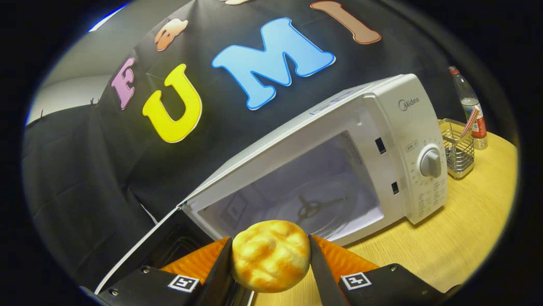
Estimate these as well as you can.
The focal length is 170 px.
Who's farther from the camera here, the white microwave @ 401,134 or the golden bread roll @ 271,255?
the white microwave
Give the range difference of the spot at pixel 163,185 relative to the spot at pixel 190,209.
approximately 43 cm
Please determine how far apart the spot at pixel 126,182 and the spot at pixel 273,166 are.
approximately 97 cm
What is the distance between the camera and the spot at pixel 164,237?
approximately 17 cm
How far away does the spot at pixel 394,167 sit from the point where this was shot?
approximately 18 cm
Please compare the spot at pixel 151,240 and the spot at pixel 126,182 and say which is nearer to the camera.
the spot at pixel 151,240
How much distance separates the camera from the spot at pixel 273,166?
approximately 20 cm
